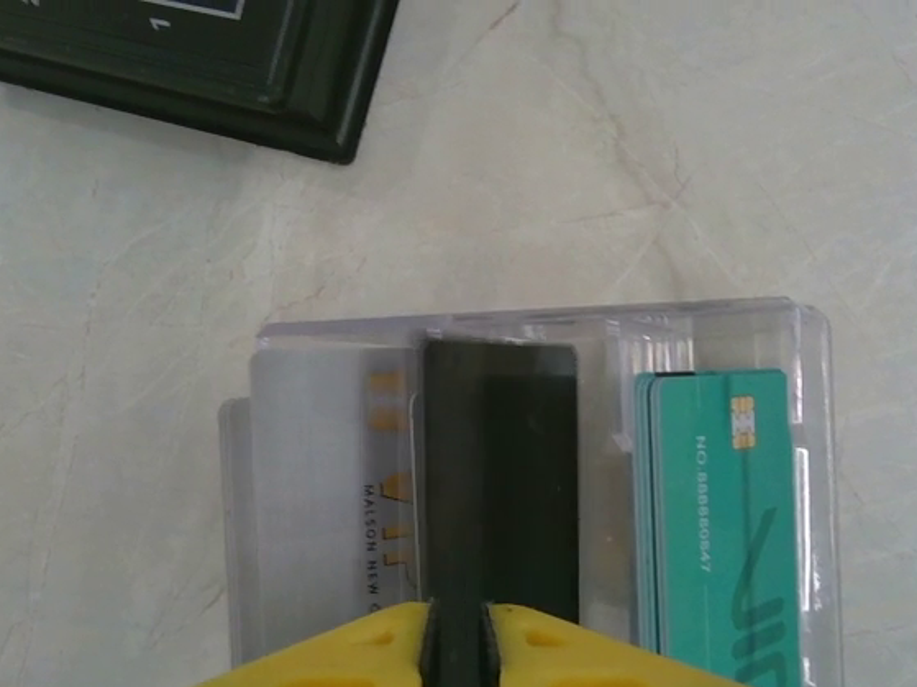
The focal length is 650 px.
In the wrist view, the vertical jog that puts the tool tip in line with the dark card @ (499, 476) is 6 mm up.
In the pointing direction, the distance still to close between the jaws and the dark card @ (499, 476) is 33 mm.
